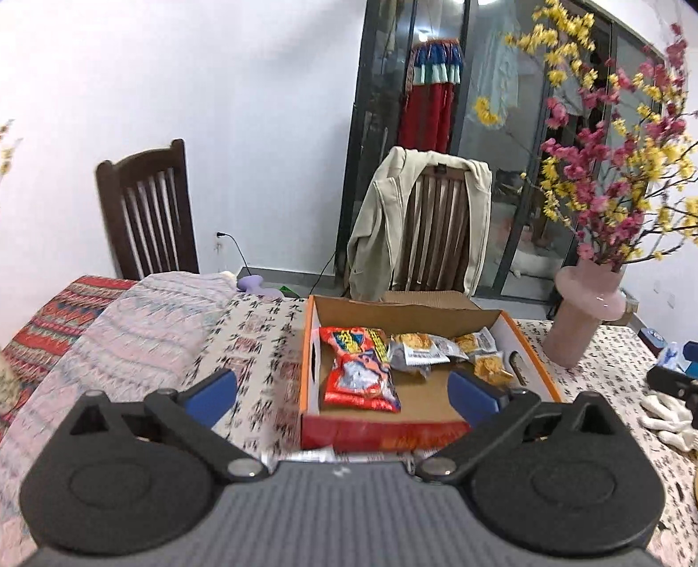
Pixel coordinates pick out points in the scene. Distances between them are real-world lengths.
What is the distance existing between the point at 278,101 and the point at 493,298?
74.07 inches

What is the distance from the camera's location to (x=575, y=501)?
0.130 ft

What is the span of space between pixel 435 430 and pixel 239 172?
1.656 meters

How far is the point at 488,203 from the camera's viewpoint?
3.973 ft

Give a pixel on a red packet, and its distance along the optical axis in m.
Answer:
[360, 370], 0.415 m

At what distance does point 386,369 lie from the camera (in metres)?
0.423

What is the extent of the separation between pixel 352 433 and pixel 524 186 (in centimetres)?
203.6

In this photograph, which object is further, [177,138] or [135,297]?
[177,138]

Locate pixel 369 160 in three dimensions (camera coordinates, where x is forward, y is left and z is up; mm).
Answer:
(1715, -112, 671)

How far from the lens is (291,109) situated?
1.530 m

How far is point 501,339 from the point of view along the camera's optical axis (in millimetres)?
499

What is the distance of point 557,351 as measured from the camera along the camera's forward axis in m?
0.507

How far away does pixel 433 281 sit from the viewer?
4.422ft

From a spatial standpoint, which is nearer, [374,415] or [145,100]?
[374,415]

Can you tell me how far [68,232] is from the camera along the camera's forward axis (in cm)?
50.5

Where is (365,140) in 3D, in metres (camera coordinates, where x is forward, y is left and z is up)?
(1.664, -0.090, 0.770)

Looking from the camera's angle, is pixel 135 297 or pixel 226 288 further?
pixel 226 288

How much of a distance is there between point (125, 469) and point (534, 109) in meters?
2.341
